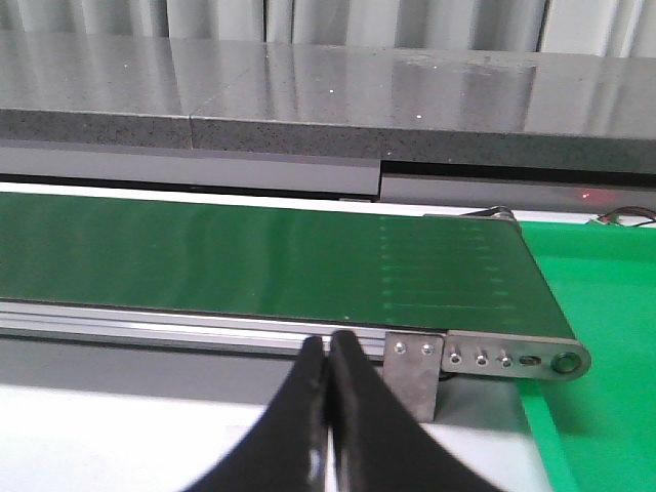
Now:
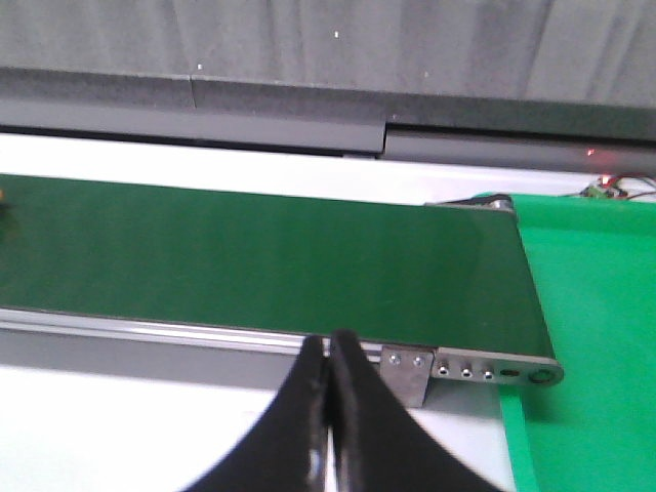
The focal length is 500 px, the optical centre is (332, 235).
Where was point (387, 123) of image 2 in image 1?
[382, 161]
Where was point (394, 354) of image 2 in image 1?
[399, 341]
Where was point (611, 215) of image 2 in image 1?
[614, 240]
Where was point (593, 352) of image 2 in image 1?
[618, 362]
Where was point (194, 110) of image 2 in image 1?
[191, 151]
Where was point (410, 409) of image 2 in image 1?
[419, 421]
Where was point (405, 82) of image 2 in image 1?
[398, 121]
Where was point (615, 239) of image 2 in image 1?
[624, 263]
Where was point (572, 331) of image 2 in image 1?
[592, 344]
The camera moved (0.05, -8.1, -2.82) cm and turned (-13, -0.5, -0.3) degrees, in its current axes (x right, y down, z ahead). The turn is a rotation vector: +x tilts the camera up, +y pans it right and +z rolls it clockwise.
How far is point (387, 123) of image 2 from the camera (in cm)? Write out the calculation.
In image 1: (382, 161)
Lens distortion: small
With the camera's turn undone = (382, 161) rotated by (13, 0.5, 0.3) degrees = (390, 39)
Parallax in y = 39 - 123 = -84 px
Pixels from centre = 39 - 235 = -196 px
Depth = (focal length × move down - pixels from centre × move ahead) / parallax = (500 × (-8.1) - (-196) × (-2.82)) / (-84) = (-4050 - 552.72) / (-84) = -4602.72 / (-84) = 54.8 cm
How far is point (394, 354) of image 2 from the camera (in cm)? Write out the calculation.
In image 1: (399, 341)
Lens distortion: small
With the camera's turn undone = (399, 341) rotated by (13, 0.5, 0.3) degrees = (402, 226)
Parallax in y = 226 - 354 = -128 px
Pixels from centre = 226 - 235 = -9 px
Depth = (focal length × move down - pixels from centre × move ahead) / parallax = (500 × (-8.1) - (-9) × (-2.82)) / (-128) = (-4050 - 25.38) / (-128) = -4075.38 / (-128) = 31.8 cm
